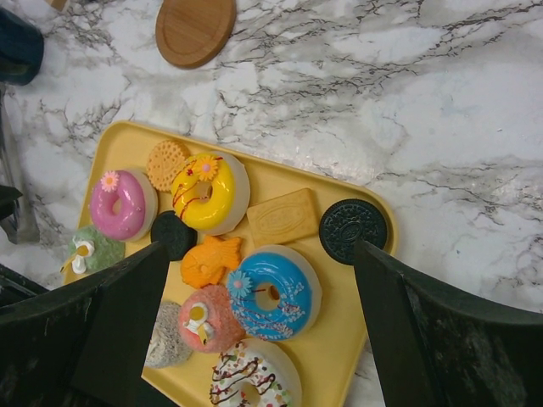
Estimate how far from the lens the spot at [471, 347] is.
The camera depth at the spot at [471, 347] is 2.4 in.
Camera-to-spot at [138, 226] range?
Looking through the camera, the spot at [138, 226] is about 11.8 in away.
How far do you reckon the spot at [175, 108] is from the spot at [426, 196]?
Measured in 3D, the distance from the spot at [175, 108] to the spot at [426, 196] is 9.4 in.
